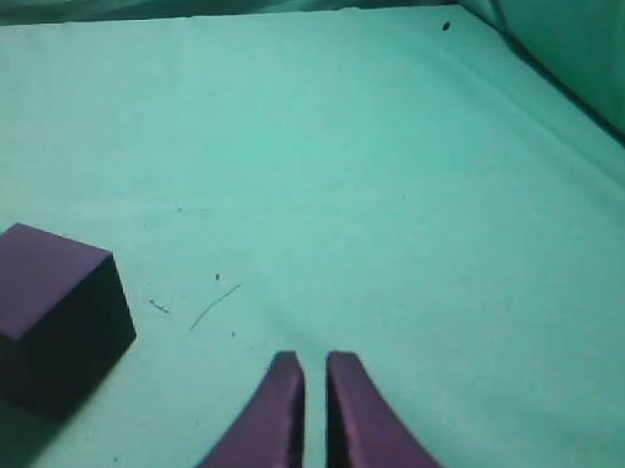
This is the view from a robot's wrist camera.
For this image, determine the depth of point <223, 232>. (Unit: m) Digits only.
0.365
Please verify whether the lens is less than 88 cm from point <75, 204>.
yes
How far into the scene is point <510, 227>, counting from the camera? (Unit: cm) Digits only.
37.2
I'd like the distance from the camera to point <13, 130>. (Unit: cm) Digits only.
46.5
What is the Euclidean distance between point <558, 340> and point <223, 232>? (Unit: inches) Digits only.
7.6
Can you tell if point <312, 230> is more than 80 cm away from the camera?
no
